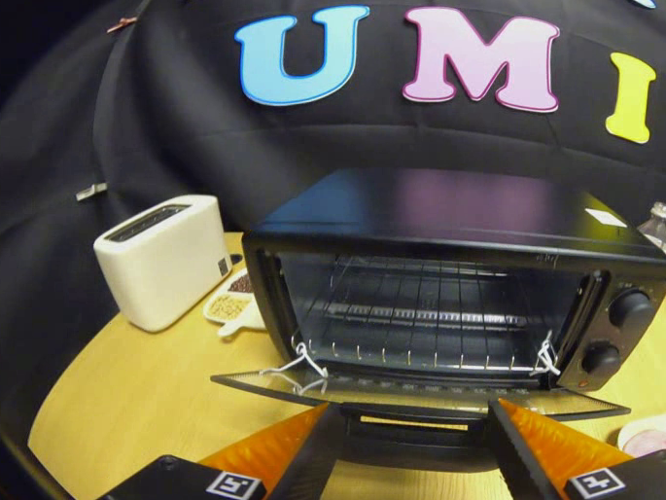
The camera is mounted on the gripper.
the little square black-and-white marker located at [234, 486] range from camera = 61 mm
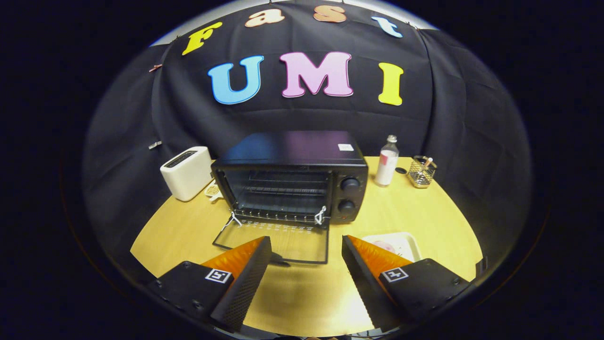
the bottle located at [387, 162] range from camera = 451 mm
